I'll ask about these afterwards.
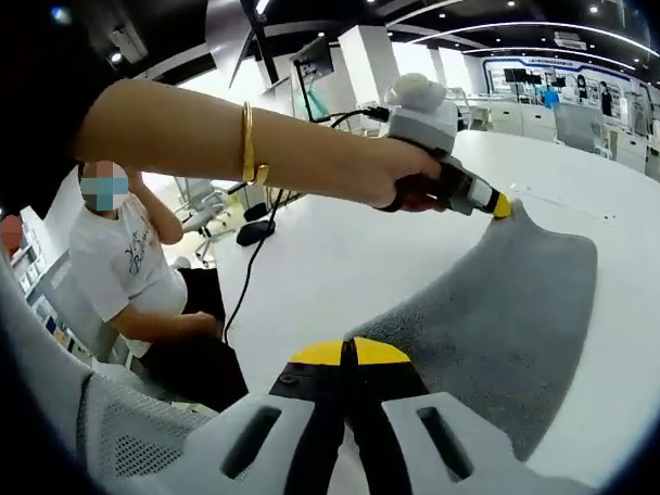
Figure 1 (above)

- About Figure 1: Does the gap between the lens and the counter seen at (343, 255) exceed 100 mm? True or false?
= true
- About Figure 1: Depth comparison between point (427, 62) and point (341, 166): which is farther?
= point (427, 62)
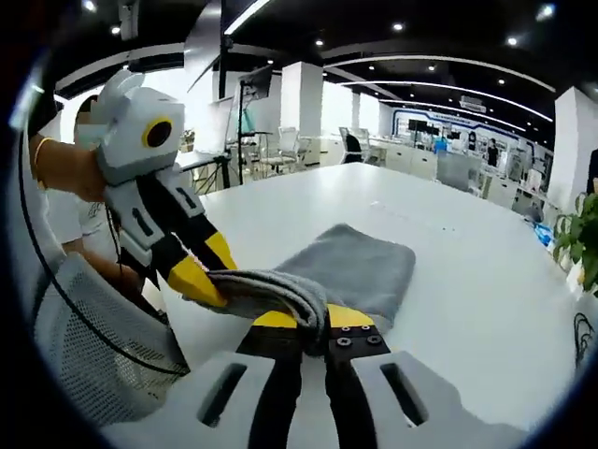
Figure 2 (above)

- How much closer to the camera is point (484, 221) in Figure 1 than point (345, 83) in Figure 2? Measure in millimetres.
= 4854
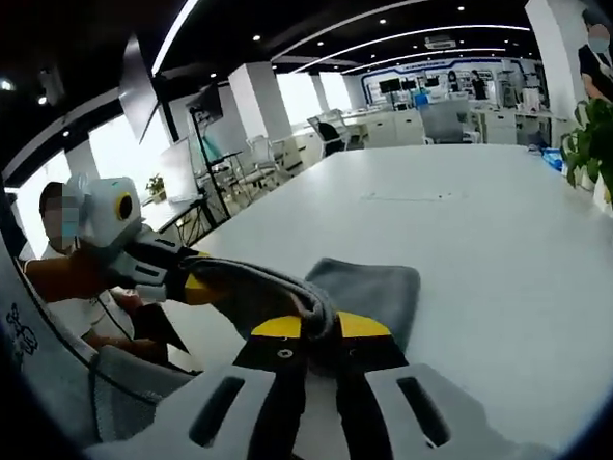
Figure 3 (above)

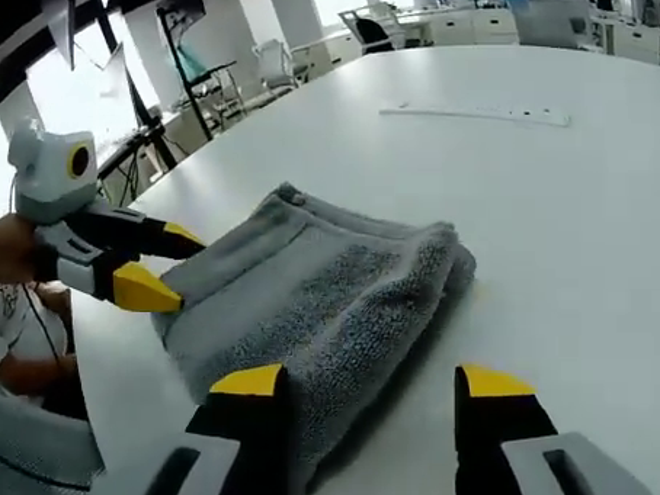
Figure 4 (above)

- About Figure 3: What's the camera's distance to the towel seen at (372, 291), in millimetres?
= 324
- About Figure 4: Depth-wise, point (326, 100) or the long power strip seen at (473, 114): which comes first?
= long power strip seen at (473, 114)
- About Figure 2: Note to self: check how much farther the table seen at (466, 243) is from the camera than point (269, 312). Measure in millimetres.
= 290
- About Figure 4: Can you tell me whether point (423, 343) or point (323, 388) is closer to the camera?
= point (323, 388)
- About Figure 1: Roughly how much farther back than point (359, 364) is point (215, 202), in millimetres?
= 2208
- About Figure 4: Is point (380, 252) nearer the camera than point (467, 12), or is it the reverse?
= point (380, 252)
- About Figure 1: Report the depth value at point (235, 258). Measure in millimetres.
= 455
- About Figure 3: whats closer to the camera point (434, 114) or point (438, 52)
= point (434, 114)
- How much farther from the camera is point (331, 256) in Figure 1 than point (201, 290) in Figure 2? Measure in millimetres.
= 239
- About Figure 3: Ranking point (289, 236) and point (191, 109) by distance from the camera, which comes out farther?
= point (191, 109)
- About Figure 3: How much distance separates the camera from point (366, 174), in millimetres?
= 795
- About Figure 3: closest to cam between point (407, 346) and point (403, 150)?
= point (407, 346)
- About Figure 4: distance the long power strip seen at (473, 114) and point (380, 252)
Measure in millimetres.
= 308
